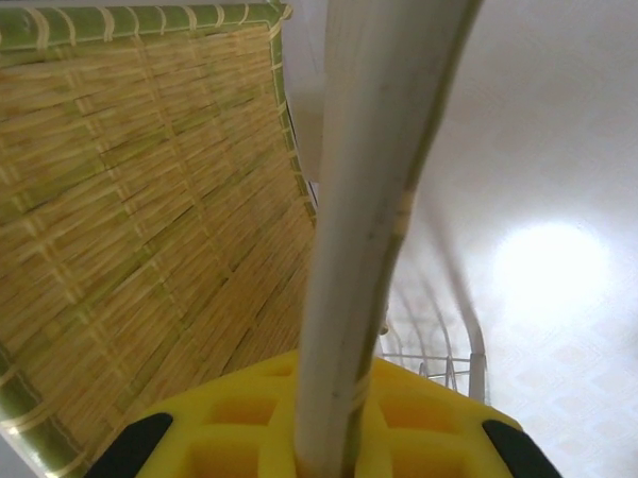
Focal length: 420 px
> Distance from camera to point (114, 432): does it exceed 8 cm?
yes
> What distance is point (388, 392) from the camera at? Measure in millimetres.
72 mm
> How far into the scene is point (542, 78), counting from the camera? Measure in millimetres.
324 mm
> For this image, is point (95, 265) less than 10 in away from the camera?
yes
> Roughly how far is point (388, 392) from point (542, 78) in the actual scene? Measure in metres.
0.339 m
